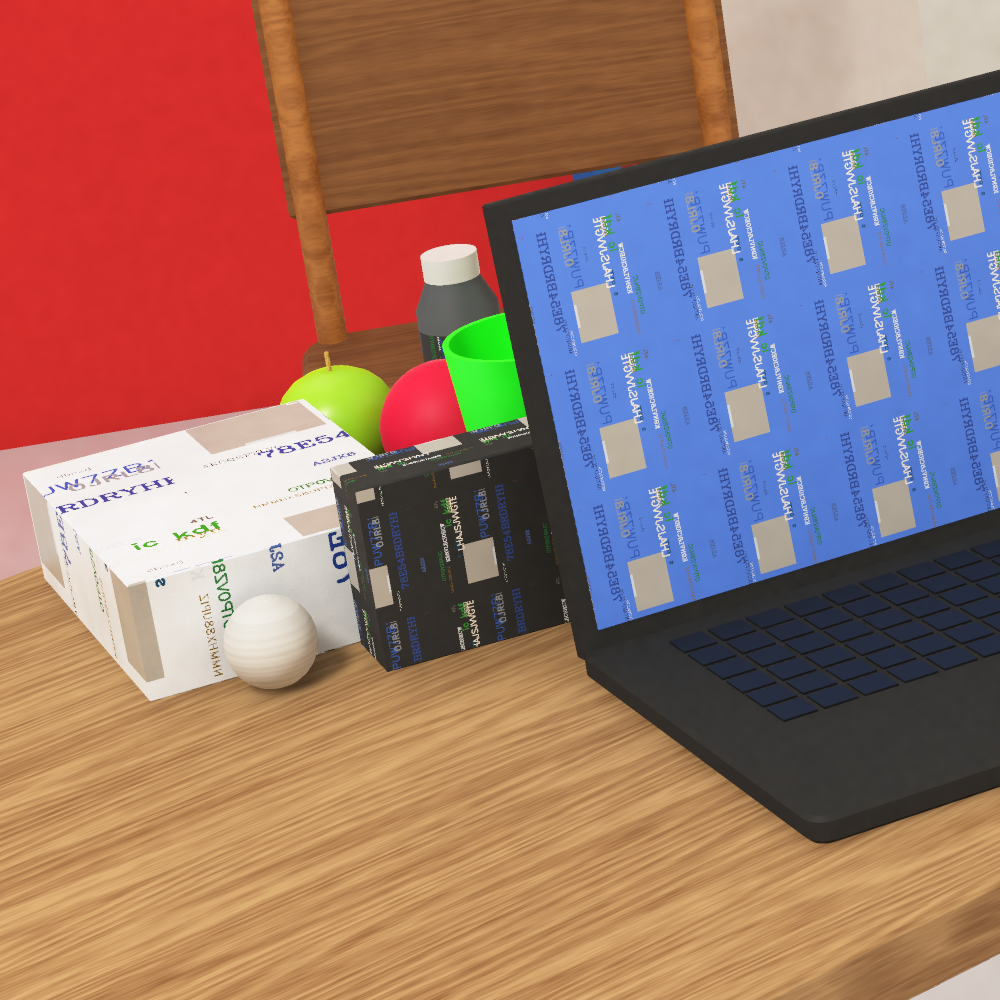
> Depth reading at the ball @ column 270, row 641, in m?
1.64
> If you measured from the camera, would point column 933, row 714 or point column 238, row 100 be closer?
point column 933, row 714
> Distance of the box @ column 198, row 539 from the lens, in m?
1.70
